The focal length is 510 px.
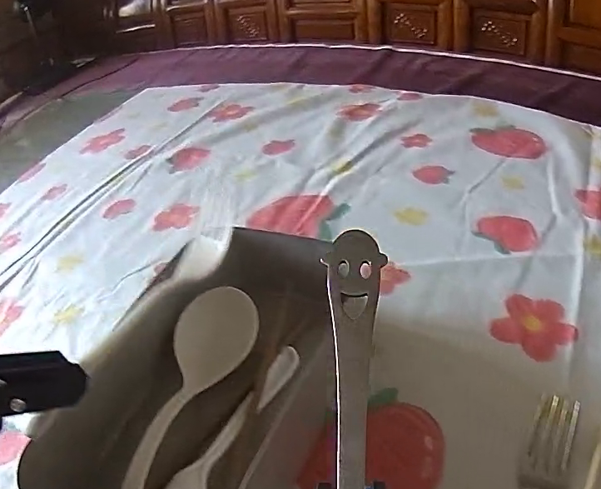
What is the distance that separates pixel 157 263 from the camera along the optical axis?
41.2 cm

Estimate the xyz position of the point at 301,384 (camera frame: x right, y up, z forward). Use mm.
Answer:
(0, -63, 225)

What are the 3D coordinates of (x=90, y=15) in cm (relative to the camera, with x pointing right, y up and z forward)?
(-79.5, 91.5, 171.2)

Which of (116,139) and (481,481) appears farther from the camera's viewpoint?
(116,139)

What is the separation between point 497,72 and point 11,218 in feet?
3.037

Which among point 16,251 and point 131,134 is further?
point 131,134

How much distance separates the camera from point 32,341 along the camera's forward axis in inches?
14.39

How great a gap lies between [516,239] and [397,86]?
0.660 meters

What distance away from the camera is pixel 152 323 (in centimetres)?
30.4

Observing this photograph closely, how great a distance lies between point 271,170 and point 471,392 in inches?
12.21

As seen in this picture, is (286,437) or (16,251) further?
(16,251)

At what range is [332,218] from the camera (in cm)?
42.2

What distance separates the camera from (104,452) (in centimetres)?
26.9

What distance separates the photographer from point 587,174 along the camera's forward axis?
0.439 m

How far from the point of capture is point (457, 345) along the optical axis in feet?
0.973

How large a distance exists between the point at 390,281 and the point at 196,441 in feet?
0.553

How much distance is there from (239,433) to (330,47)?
1154mm

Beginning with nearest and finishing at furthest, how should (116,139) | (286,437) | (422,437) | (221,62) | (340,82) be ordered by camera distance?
(286,437) < (422,437) < (116,139) < (340,82) < (221,62)

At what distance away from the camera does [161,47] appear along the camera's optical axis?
5.273 ft

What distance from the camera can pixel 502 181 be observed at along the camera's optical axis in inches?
17.25

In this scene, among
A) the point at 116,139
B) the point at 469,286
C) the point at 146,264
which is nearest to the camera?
the point at 469,286

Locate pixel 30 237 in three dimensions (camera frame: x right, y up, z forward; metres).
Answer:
(-0.290, 0.023, 0.502)

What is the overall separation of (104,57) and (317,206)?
1.619m
